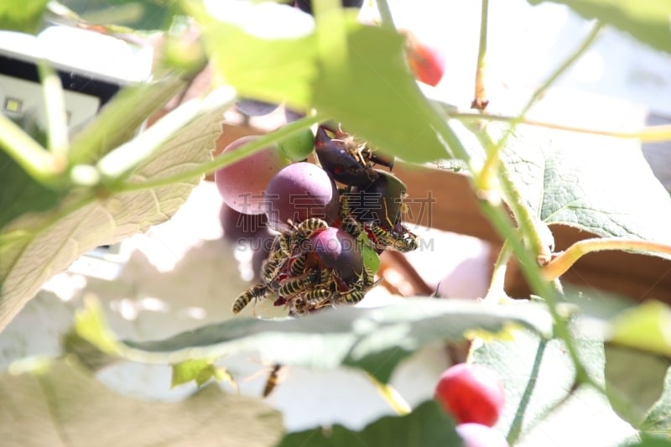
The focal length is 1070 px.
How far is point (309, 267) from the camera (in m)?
0.329
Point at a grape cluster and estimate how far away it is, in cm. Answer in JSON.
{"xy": [320, 217], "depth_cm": 33.0}
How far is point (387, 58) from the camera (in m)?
0.204
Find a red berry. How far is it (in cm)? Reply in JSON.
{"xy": [470, 393], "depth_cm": 29.2}
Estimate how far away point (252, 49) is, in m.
0.195
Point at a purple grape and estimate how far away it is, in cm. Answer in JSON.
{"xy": [248, 177], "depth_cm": 35.0}
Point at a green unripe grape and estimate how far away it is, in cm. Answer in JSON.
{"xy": [368, 254], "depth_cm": 34.2}
